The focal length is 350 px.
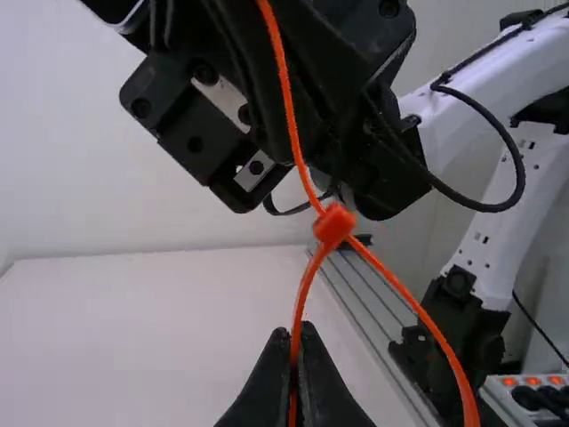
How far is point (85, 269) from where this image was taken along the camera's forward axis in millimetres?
762

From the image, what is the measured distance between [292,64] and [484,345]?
38.8 centimetres

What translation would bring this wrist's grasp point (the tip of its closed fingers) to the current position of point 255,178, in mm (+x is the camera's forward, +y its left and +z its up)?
(47, 15, 50)

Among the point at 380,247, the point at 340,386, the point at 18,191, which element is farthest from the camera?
the point at 380,247

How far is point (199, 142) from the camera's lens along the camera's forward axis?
0.14 m

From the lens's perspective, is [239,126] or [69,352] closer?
[239,126]

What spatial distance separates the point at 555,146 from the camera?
0.33 m

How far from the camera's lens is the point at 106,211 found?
0.81 metres

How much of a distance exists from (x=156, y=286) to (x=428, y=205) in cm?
80.0

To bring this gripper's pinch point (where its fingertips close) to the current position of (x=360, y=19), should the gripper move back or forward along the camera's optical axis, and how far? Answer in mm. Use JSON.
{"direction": "forward", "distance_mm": 26}

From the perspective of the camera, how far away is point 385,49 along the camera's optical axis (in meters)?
0.12

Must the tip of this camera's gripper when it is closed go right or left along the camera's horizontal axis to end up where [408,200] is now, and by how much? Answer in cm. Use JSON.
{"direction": "right", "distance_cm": 8.1}

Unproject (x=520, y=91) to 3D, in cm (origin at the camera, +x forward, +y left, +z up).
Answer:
(28.7, -19.1, 10.5)

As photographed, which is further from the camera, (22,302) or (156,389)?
(22,302)

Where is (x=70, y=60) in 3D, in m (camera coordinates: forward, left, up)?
(0.684, 0.441, 0.312)

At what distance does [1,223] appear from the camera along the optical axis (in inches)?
29.91

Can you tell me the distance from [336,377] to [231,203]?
0.09 m

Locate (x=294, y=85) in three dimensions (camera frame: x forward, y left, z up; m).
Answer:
(0.099, -0.001, 0.037)

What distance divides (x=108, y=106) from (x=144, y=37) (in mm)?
694

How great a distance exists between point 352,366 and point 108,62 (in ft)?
2.42

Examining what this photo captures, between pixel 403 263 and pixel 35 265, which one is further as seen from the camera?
pixel 403 263

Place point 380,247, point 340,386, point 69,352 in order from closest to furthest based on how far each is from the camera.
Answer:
1. point 340,386
2. point 69,352
3. point 380,247

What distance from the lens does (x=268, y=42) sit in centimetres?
8.5

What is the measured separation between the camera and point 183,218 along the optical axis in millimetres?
858

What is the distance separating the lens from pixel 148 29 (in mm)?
138

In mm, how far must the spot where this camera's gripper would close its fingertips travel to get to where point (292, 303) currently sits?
607

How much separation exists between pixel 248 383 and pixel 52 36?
0.84 meters
